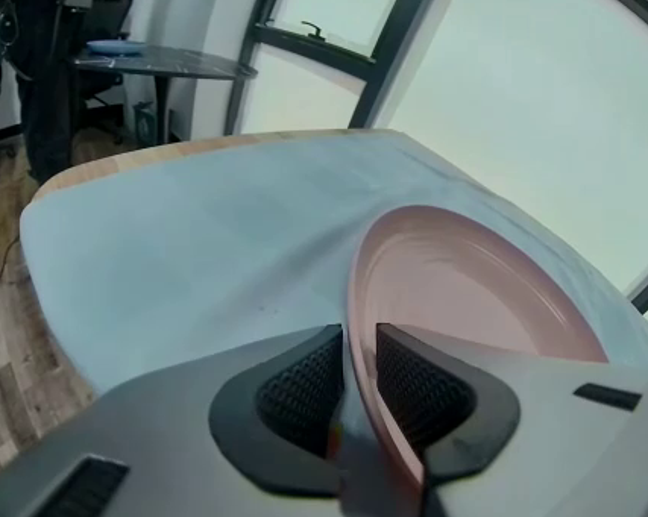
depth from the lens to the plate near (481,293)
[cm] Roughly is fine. 17
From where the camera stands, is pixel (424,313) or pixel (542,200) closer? pixel (424,313)
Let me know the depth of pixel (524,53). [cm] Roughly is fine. 43
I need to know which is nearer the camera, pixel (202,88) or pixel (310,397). pixel (310,397)
